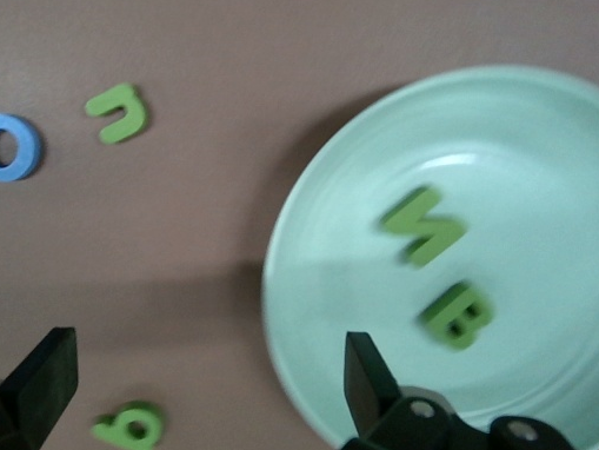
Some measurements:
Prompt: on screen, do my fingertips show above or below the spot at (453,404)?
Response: above

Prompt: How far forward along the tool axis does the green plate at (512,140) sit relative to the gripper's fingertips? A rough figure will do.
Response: 58 mm

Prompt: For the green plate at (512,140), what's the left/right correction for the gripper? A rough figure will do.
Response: 140 mm to the right

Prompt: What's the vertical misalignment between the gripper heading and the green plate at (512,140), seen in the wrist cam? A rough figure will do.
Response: 76 mm up

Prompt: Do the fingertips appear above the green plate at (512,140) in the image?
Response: no

